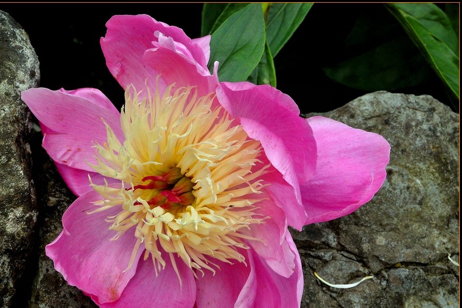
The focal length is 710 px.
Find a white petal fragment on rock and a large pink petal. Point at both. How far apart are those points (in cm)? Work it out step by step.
White petal fragment on rock: at (342, 285), depth: about 32.9 cm
Large pink petal: at (93, 250), depth: about 30.1 cm
Gap in the image plane: about 11.4 cm
Depth gap = 32.9 - 30.1 = 2.8 cm
Total distance = sqrt(gap in the image plane^2 + depth gap^2) = sqrt(11.4^2 + 2.8^2) = 11.7 cm
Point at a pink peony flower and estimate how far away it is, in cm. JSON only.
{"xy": [194, 189], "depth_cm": 29.2}
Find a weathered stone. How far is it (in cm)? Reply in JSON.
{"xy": [328, 250], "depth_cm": 33.5}
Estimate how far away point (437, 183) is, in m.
0.346
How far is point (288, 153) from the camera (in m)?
0.270
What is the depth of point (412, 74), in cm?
40.6
